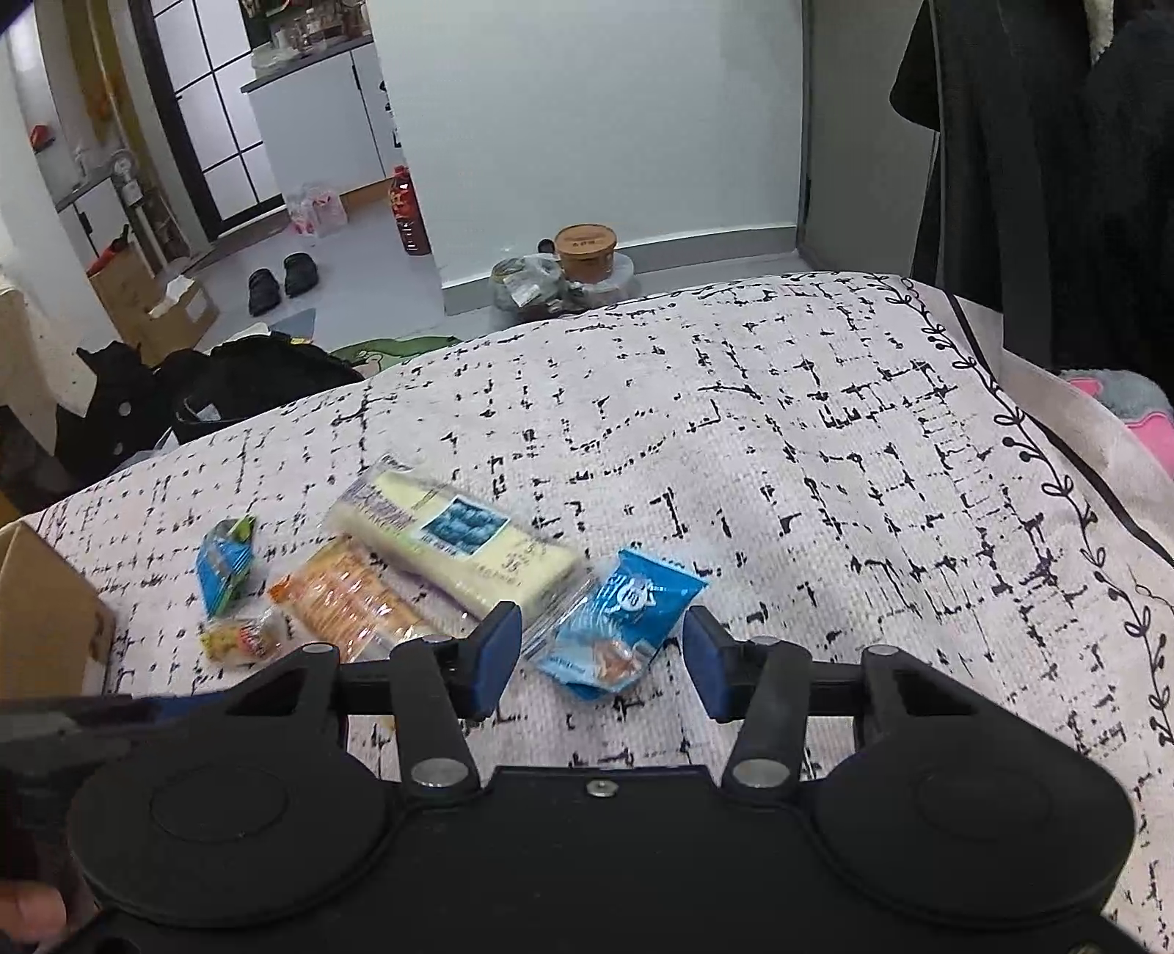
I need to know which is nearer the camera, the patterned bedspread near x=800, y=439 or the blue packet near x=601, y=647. The blue packet.
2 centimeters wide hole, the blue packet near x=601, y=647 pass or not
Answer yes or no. No.
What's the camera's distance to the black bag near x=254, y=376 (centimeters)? 89 centimeters.
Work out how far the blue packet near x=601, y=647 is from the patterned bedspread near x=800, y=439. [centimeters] 14 centimeters.
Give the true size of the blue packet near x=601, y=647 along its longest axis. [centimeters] 6 centimeters.
